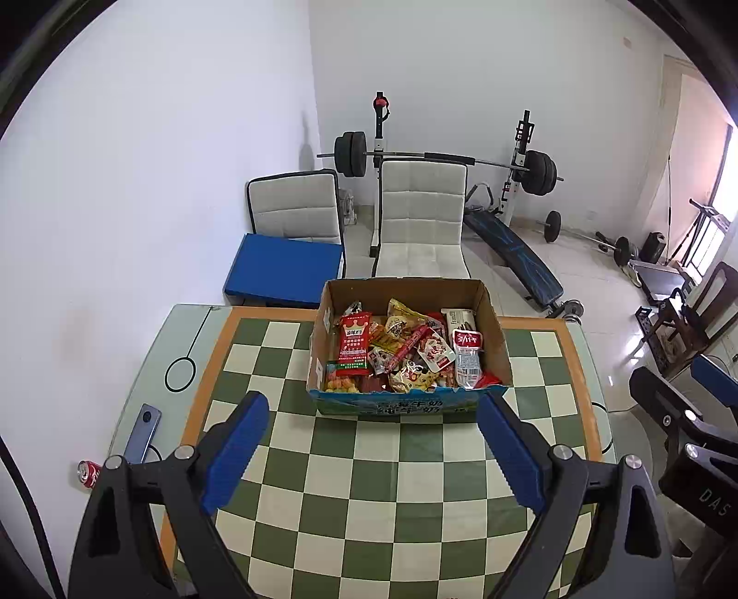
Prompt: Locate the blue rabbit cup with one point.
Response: No blue rabbit cup in this image

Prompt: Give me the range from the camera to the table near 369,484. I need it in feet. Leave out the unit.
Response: 1.3

